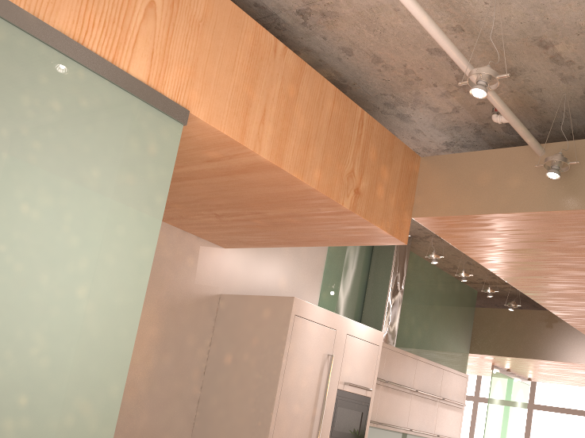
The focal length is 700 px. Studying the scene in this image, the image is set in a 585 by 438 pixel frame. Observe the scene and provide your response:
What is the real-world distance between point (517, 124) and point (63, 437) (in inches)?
104

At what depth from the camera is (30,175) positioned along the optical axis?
7.88 feet

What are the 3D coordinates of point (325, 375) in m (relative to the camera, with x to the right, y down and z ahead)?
(0.24, 1.14, 5.01)

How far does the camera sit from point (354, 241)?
4433mm

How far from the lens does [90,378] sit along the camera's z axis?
2.53 metres

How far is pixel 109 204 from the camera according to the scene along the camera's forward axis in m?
2.64

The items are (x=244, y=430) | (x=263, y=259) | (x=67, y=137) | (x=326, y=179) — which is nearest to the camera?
(x=67, y=137)

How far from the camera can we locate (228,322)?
200 inches

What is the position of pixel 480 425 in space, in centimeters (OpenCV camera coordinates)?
(342, 374, 1241)

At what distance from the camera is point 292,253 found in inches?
232

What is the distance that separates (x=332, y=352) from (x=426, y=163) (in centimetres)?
158

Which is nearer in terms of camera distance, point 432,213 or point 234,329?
point 432,213

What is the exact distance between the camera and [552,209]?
3.78 meters

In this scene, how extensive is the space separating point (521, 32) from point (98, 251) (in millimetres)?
2180

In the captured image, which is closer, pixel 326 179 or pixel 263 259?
pixel 326 179

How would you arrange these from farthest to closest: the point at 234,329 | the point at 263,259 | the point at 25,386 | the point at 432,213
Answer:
the point at 263,259, the point at 234,329, the point at 432,213, the point at 25,386

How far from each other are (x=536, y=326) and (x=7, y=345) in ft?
22.4

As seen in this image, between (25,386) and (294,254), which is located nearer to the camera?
(25,386)

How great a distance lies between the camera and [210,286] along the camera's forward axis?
5159 mm

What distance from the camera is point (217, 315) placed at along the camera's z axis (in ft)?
17.0

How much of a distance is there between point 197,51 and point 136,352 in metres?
2.33

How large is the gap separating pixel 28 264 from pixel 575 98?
293 centimetres

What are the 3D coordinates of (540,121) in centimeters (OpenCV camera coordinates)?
(144, -56, 415)
